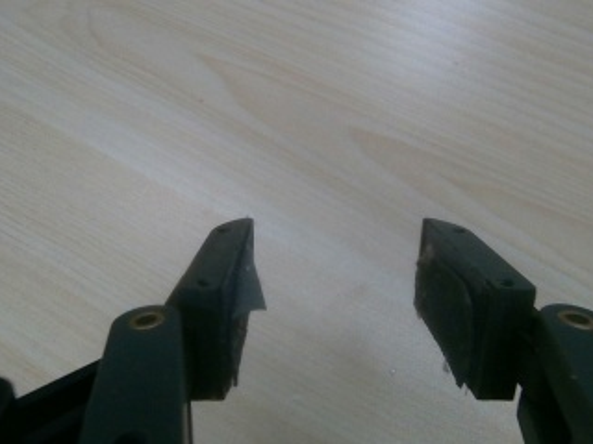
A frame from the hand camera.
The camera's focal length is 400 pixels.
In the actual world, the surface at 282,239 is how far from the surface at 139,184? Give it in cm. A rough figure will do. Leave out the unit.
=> 7
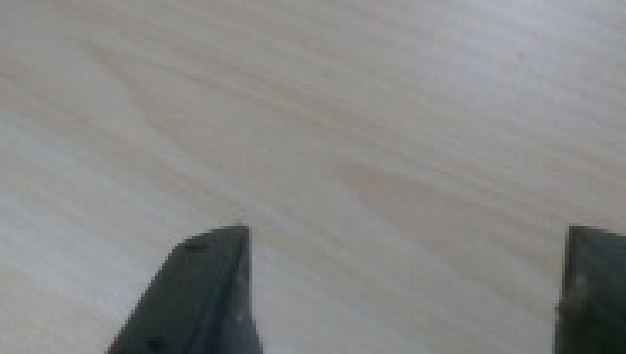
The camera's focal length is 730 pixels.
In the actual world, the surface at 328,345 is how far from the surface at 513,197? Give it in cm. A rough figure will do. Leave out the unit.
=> 7
